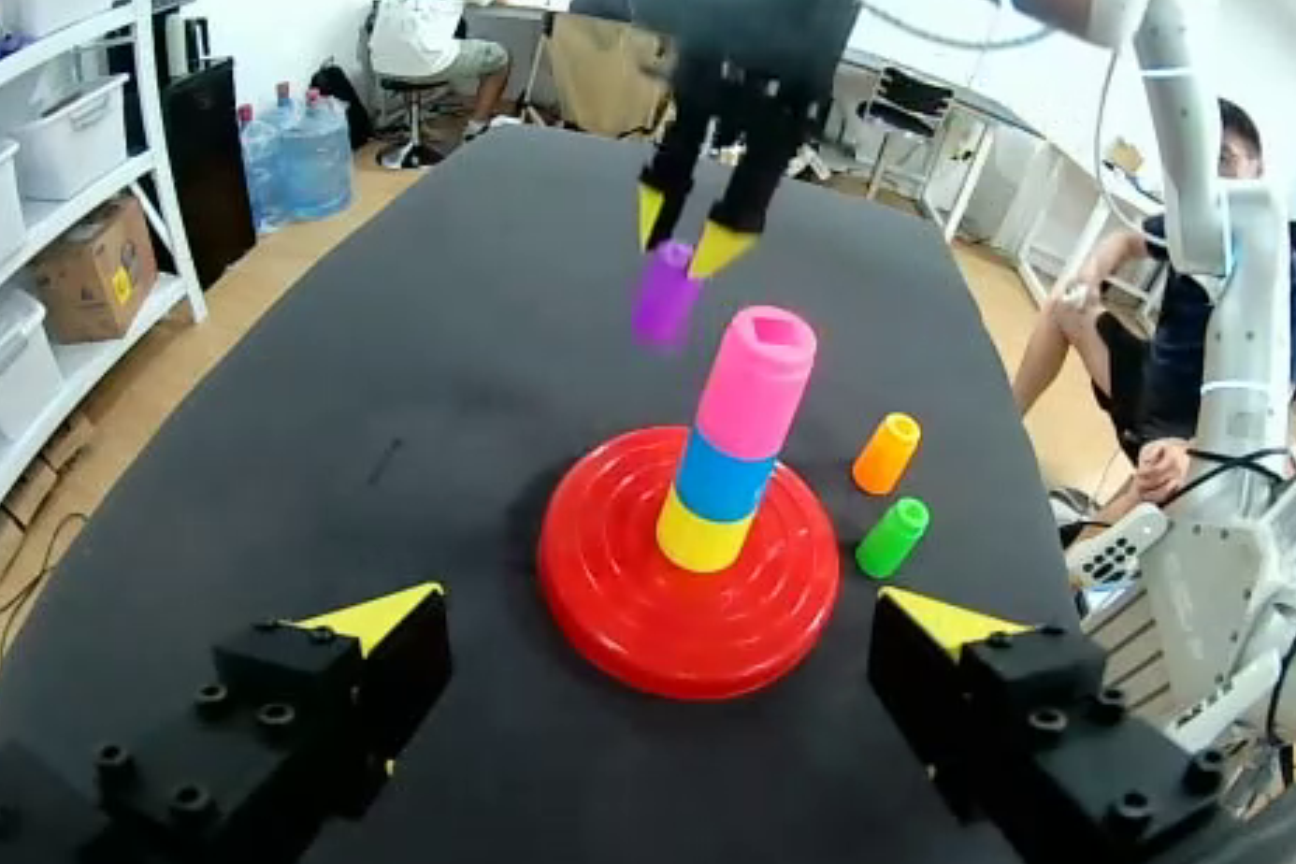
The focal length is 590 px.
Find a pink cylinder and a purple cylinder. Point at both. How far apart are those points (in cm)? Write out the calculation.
Pink cylinder: at (753, 394), depth ≈ 22.5 cm
Purple cylinder: at (666, 295), depth ≈ 33.3 cm
Offset across the image ≈ 6.2 cm
Depth offset = 33.3 − 22.5 = 10.8 cm
Total distance = √(offset across the image² + depth offset²) = √(6.2² + 10.8²) = 12.5 cm
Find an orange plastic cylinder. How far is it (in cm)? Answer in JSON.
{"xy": [890, 450], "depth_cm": 37.0}
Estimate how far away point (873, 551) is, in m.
0.330
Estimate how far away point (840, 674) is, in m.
0.285
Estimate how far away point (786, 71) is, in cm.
24.6
